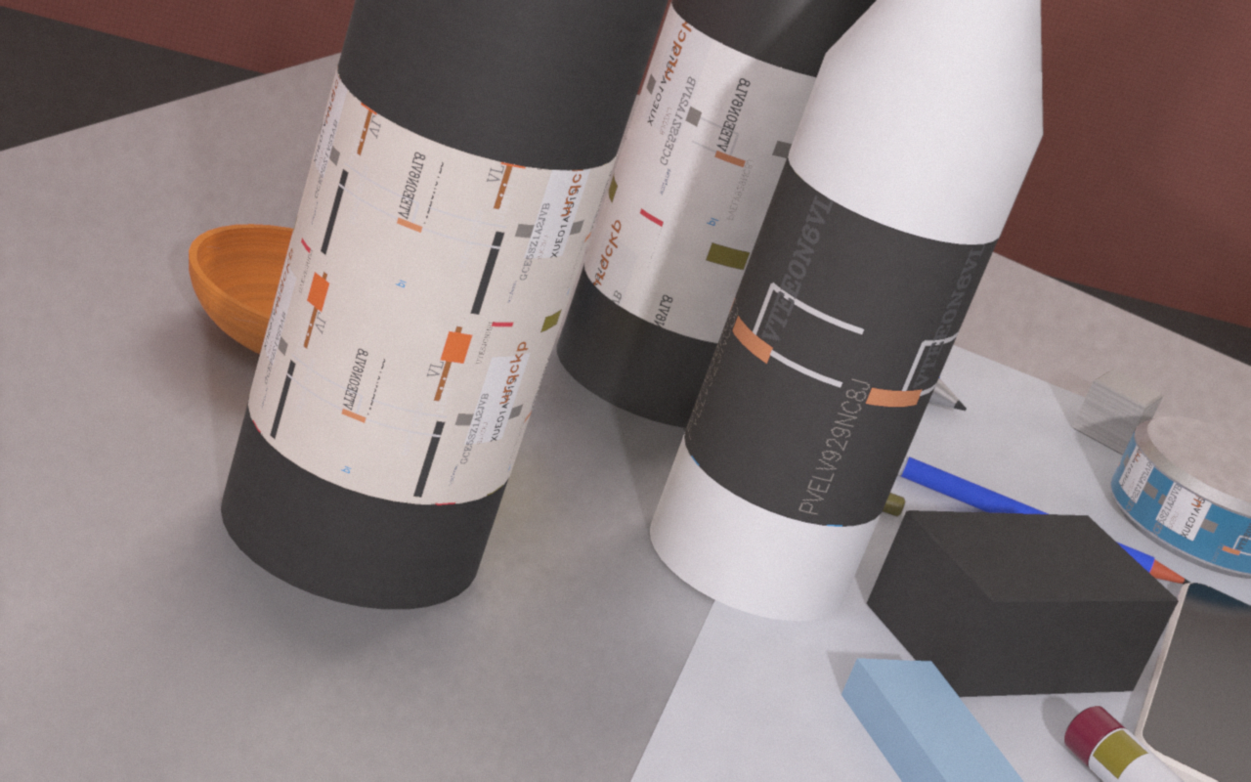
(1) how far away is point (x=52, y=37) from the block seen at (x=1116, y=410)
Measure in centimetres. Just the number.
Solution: 299.9
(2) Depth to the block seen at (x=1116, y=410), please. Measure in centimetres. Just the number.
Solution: 95.4
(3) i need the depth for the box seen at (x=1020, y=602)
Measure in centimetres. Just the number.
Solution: 69.9
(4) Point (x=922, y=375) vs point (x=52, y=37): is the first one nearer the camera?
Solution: yes
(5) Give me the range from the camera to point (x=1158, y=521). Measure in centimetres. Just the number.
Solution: 87.4
